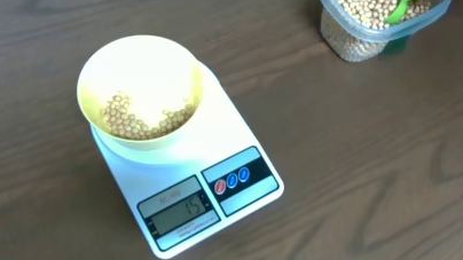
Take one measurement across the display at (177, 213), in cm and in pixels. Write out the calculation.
Physical span ~ 5.2 cm
Opposite edges: (154, 226), (201, 201)
Apparent span = sqrt((201 - 154)**2 + (226 - 201)**2) = 53 px
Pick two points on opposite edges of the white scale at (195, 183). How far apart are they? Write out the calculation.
Physical span ~ 15.0 cm
Opposite edges: (123, 196), (248, 127)
Apparent span = sqrt((248 - 123)**2 + (196 - 127)**2) = 143 px
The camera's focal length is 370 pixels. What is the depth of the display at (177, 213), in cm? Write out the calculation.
Distance = focal length * physical span / apparent span = 370 * 5.2 / 53 = 36.3 cm
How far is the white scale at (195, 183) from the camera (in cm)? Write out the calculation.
Distance = focal length * physical span / apparent span = 370 * 15.0 / 143 = 38.8 cm
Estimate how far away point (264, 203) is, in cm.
39.1
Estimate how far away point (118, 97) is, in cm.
38.6
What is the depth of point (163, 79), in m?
0.398
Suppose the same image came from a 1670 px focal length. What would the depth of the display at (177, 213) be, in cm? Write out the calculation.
Distance = focal length * physical span / apparent span = 1670 * 5.2 / 53 = 163.8 cm
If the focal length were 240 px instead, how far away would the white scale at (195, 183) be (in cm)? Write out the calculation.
Distance = focal length * physical span / apparent span = 240 * 15.0 / 143 = 25.2 cm
